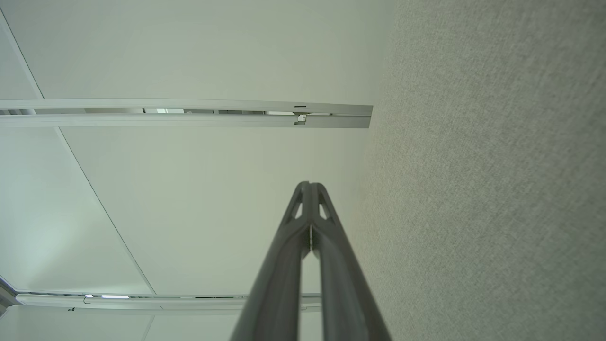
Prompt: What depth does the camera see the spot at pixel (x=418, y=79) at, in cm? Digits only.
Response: 24.5

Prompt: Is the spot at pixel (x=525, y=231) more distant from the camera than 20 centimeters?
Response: No

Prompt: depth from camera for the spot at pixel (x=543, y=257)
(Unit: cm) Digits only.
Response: 12.2

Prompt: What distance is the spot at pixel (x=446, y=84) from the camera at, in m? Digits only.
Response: 0.201

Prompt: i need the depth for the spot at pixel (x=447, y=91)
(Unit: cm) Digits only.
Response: 19.9

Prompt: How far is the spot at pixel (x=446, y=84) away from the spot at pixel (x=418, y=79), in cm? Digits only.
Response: 4.8

